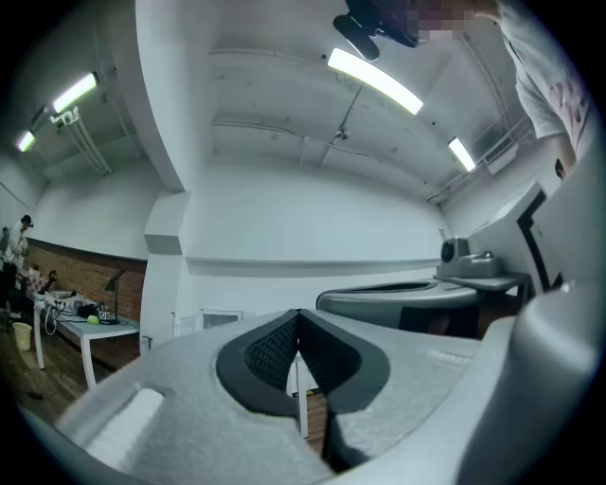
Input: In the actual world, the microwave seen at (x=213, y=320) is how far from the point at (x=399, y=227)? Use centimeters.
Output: Approximately 289 centimeters.
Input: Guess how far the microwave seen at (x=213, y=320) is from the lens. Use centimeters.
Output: Approximately 107 centimeters.
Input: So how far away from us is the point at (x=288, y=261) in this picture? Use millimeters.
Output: Approximately 1451 millimeters.
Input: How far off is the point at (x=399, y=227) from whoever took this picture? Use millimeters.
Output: Approximately 2193 millimeters.
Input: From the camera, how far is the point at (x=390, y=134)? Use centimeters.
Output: Approximately 186 centimeters.
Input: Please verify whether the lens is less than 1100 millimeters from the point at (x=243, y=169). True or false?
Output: False.
